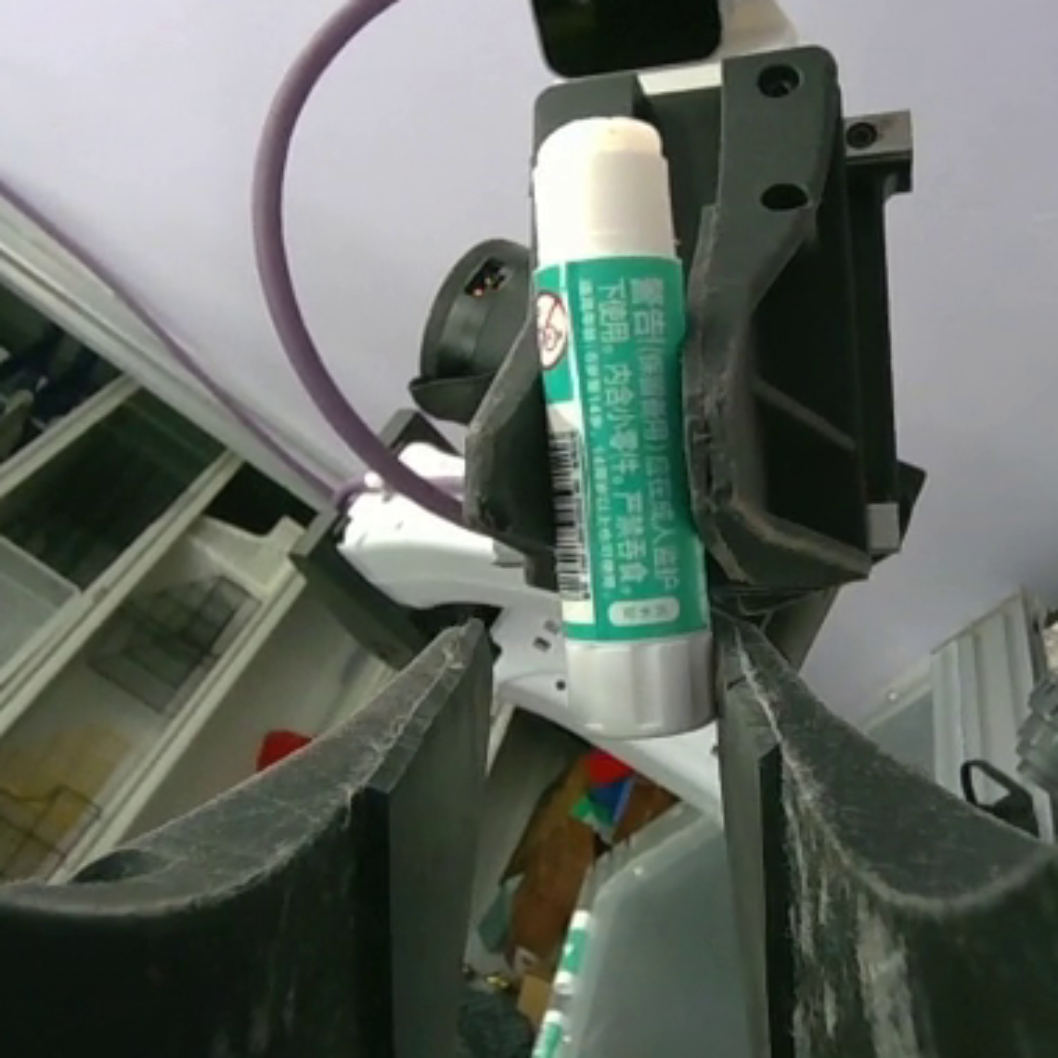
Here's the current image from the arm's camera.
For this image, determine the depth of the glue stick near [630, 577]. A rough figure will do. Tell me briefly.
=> Roughly 0.13 metres.
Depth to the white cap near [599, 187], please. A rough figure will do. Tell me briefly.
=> It's roughly 0.13 metres from the lens.
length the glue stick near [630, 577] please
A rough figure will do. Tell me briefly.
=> Estimated 0.08 metres.
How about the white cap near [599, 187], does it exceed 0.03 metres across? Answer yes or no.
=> No.
